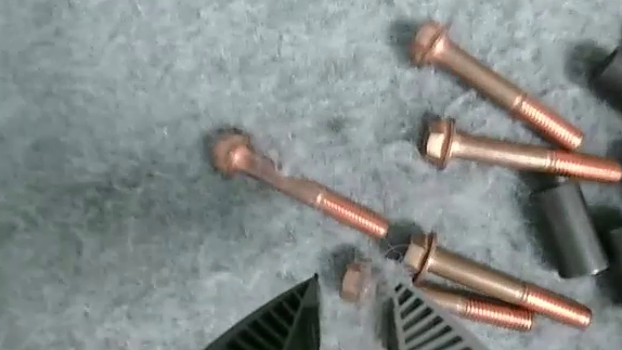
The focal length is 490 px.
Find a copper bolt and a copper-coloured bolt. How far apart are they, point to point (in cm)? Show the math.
Copper bolt: pixel (433, 47), depth ≈ 18.1 cm
Copper-coloured bolt: pixel (445, 142), depth ≈ 18.0 cm
Difference across the image ≈ 3.6 cm
Depth difference = 18.1 − 18.0 = 0.1 cm
Straight-line distance = √(difference across the image² + depth difference²) = √(3.6² + 0.1²) = 3.6 cm
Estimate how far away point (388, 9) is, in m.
0.20
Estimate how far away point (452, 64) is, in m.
0.18
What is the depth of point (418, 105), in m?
0.19
